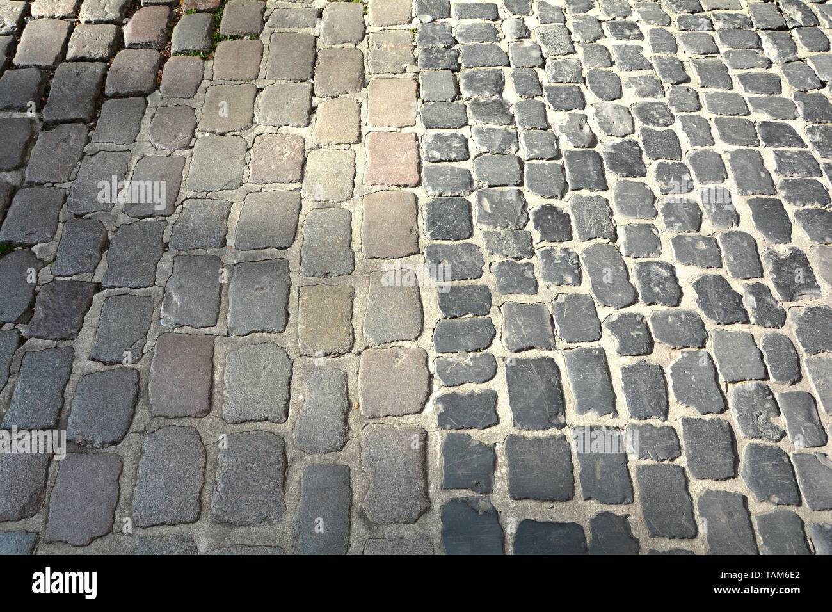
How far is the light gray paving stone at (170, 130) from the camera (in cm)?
391.6
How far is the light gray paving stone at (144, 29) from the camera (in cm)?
443.0
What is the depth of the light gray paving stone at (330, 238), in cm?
342.2
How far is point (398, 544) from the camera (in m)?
2.57
